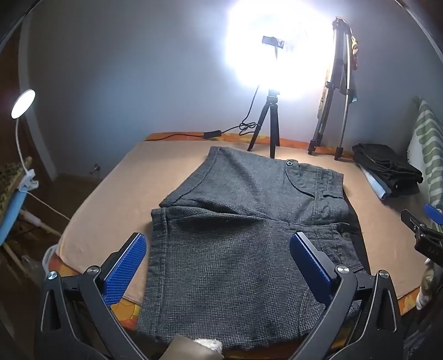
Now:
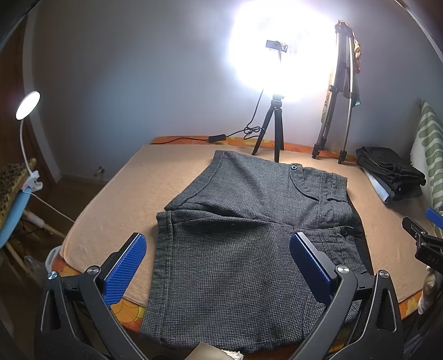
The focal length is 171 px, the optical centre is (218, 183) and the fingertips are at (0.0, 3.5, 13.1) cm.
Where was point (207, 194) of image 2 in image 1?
[201, 191]
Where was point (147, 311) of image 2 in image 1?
[142, 309]
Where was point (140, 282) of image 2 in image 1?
[136, 280]
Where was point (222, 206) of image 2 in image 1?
[216, 203]
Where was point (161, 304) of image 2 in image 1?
[156, 301]
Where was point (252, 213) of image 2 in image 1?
[247, 210]
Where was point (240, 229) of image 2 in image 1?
[235, 226]
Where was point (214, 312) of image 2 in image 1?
[209, 309]
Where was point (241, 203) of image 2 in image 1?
[235, 200]
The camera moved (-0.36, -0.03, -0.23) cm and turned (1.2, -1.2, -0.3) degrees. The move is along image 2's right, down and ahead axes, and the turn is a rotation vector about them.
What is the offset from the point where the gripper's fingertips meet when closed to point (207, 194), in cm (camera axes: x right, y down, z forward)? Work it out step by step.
Match in image 1: (201, 191)
Lens distortion: small
Without the rotation = (201, 191) rotated by (-1.2, 1.2, 0.3) degrees = (205, 194)
Disparity in x = 205 - 207 = -2 px, too small to triangulate
Depth by eye ≈ 35.0 cm
Right of the camera ≈ -2.4 cm
Down from the camera ≈ 2.2 cm
From the fingertips = (right, down, depth) - fingertips = (-2.4, 2.2, 35.0) - (0.0, 3.5, 13.1) = (-2.4, -1.3, 21.9) cm
Would closing now pinch that exact spot? no
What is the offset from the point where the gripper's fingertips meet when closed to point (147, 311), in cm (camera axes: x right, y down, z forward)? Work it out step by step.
Match in image 1: (142, 309)
Lens distortion: too large to triangulate
Depth by eye ≈ 17.2 cm
Right of the camera ≈ -9.9 cm
Down from the camera ≈ 17.7 cm
From the fingertips = (right, down, depth) - fingertips = (-9.9, 17.7, 17.2) - (0.0, 3.5, 13.1) = (-9.9, 14.2, 4.1) cm
Would closing now pinch that exact spot? no
